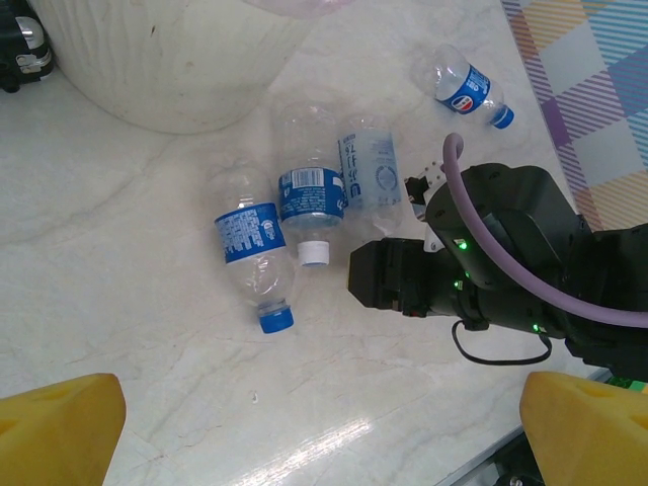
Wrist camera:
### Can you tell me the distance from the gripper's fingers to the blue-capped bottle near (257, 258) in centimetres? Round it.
26 cm.

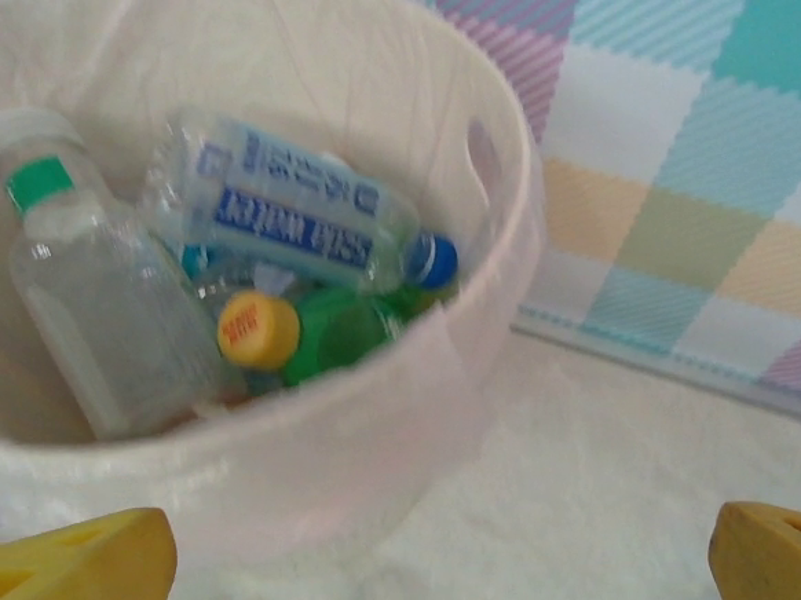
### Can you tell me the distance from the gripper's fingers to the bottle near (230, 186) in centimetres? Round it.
19 cm.

